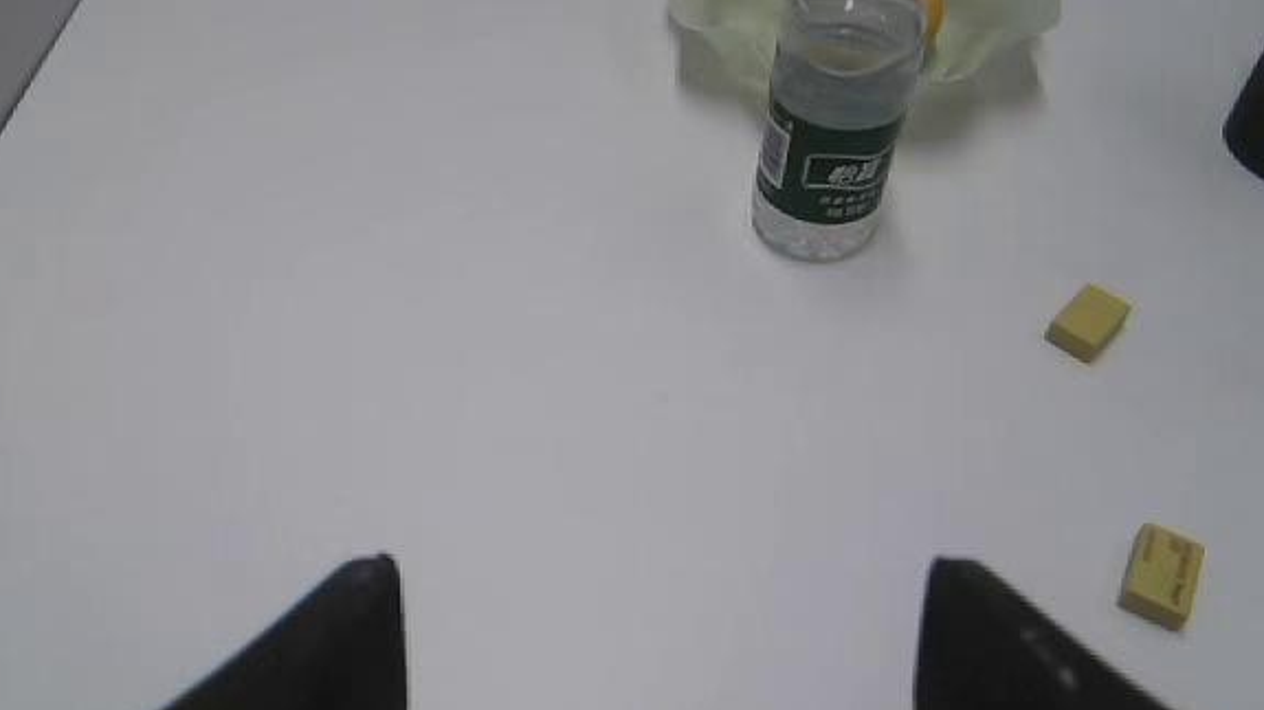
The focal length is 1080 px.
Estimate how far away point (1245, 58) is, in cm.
61.8
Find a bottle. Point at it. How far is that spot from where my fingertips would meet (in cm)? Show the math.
Where the fingertips would meet: pixel (653, 630), depth ≈ 12.0 cm
Bottle: pixel (845, 71), depth ≈ 42.8 cm
Forward = object depth − fingertip depth = 42.8 − 12.0 = 30.8 cm
Right of the fingertips ≈ 8.2 cm
Down from the fingertips ≈ -14.0 cm
Straight-line distance = √(forward² + right² + down²) = √(30.8² + 8.2² + (-14.0)²) = 34.8 cm
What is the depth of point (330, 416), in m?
0.436
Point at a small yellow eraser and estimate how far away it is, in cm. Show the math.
Pixel: (1163, 572)
Edge pixels: (1152, 617), (1173, 532)
Apparent size = √((1173 − 1152)² + (617 − 532)²) = 88 px
Physical size ≈ 3.3 cm
Depth = focal length × physical size ÷ apparent size = 1080 × 3.3 ÷ 88 = 40.5 cm
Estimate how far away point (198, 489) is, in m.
0.412
